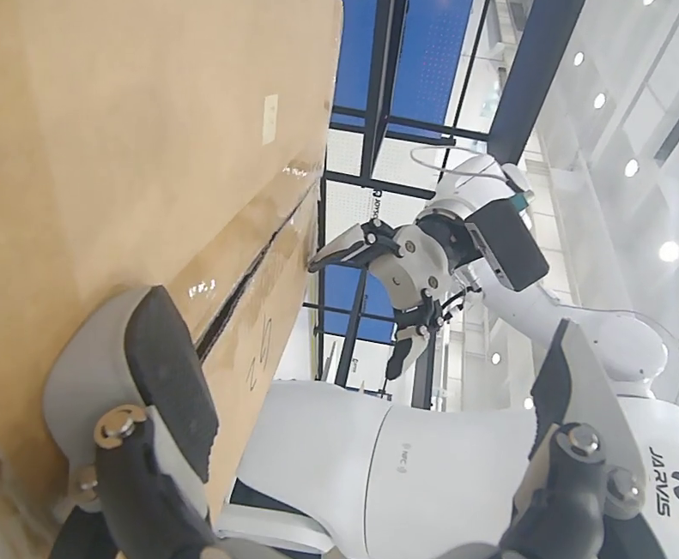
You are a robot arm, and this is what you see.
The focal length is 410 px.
Operator: If I'm looking through this camera, how far away is the spot at (x=646, y=302) in metres?
Robot: 4.344 metres.
Operator: How far is it from the spot at (x=217, y=62) over to the spot at (x=157, y=111) in metres?
Robot: 0.040 metres.
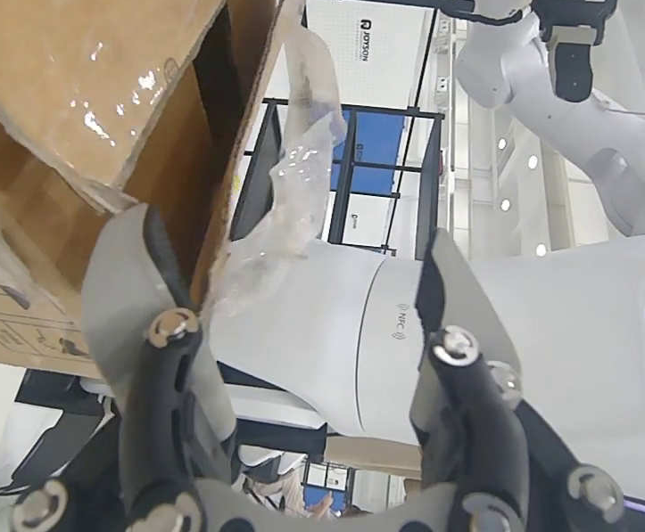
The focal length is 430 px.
Operator: If I'm looking through this camera, how far away is the spot at (x=148, y=281) in metres?
Robot: 0.097 metres.
Operator: How far is it from the spot at (x=148, y=281) over to the spot at (x=141, y=217) in metres?
Robot: 0.017 metres.
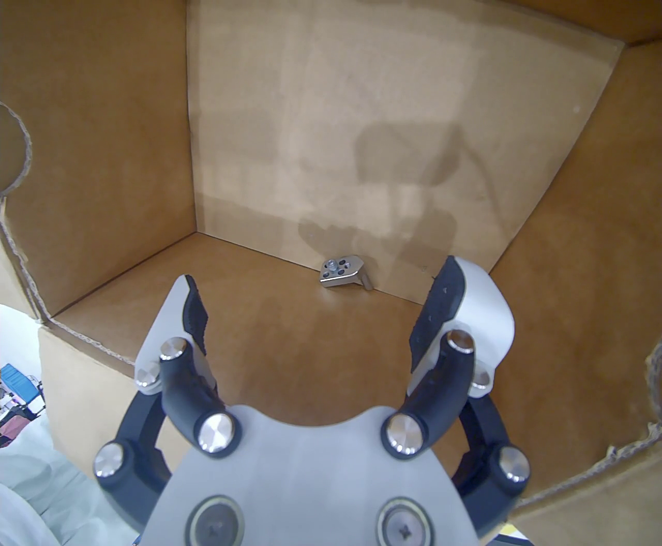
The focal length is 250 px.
Operator: If I'm looking through this camera, how far away is the spot at (x=269, y=287) in metres?
Robot: 0.224 metres.
Operator: How far is it from the spot at (x=287, y=351) over to the spot at (x=558, y=184) in metres?
Robot: 0.218 metres.
